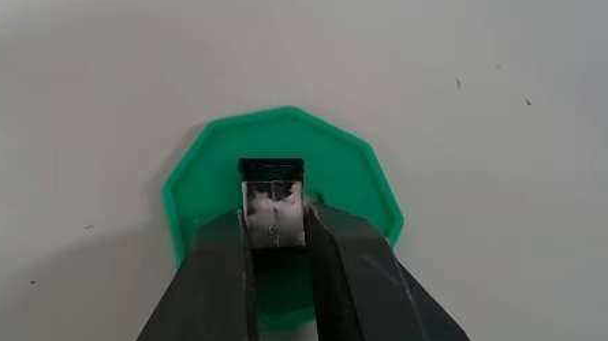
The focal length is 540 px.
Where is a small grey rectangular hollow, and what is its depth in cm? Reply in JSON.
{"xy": [272, 184], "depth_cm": 11.2}
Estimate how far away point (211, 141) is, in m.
0.124
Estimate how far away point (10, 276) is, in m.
0.116
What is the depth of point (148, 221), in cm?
12.0
